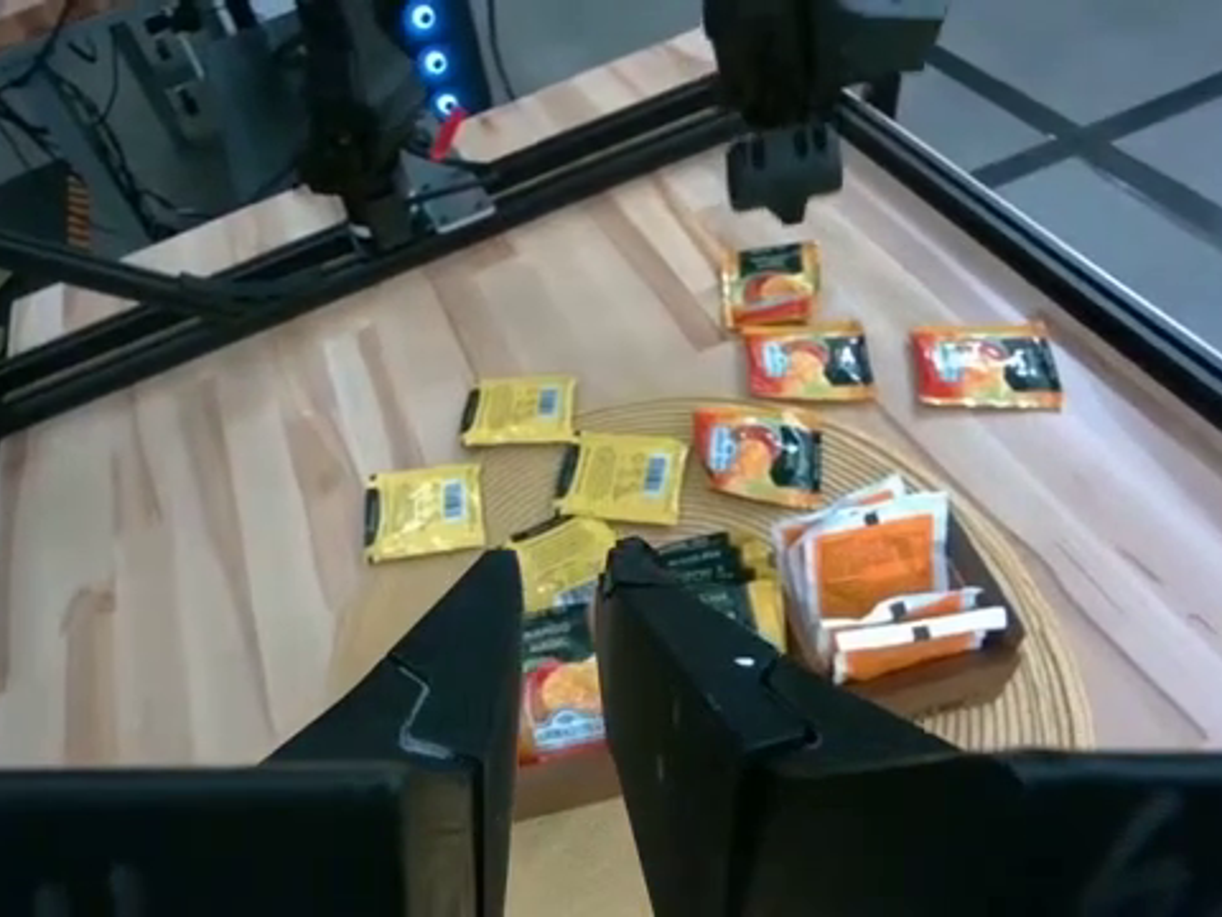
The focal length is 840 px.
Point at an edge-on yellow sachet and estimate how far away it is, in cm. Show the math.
Position in the image: (426, 513)
Edges: (365, 518), (479, 506)
Size in the image = sqrt((479 - 365)^2 + (518 - 506)^2) = 115 px
True size: about 7.3 cm
Distance from the camera = focal length * true size / size in the image = 840 * 7.3 / 115 = 53.3 cm
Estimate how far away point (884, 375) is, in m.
0.51
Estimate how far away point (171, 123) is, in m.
2.55
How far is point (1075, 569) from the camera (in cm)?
41.2
